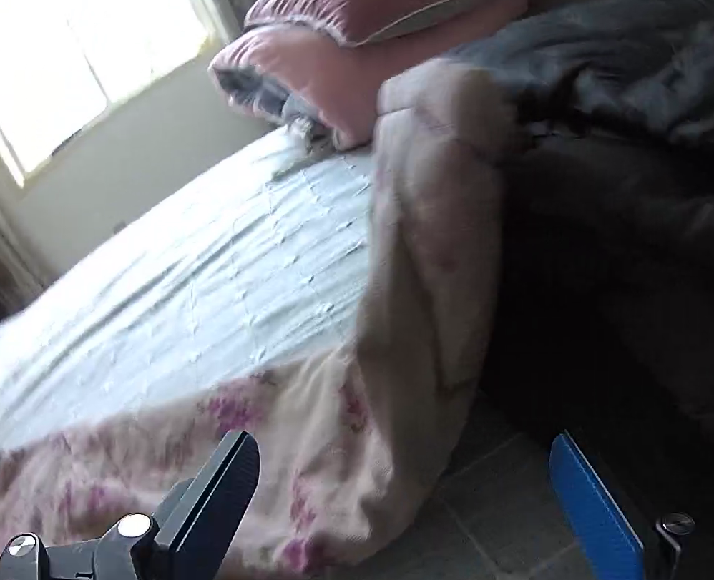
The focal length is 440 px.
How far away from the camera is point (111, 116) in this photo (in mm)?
1904

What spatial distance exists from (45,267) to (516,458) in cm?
257.5

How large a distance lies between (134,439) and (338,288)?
21.0 cm

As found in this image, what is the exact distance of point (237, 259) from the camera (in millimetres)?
556

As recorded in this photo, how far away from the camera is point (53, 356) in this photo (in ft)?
2.24

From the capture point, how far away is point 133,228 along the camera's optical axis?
45.86 inches

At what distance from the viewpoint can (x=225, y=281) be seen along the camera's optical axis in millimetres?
527

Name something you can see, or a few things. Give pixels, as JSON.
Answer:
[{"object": "floral garment", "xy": [275, 471]}]

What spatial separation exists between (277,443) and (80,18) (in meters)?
2.57

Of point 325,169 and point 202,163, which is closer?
point 325,169

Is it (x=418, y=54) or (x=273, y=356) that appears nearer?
(x=273, y=356)

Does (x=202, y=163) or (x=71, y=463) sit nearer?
(x=71, y=463)

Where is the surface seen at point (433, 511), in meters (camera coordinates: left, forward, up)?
(-0.034, 0.183, -0.102)

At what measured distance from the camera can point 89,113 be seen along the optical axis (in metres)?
1.93

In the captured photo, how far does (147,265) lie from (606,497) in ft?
2.71

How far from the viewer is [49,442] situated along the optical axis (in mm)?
334

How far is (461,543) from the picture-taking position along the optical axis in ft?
0.54

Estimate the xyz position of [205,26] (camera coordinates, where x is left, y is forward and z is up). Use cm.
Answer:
(81.6, 191.6, 136.3)
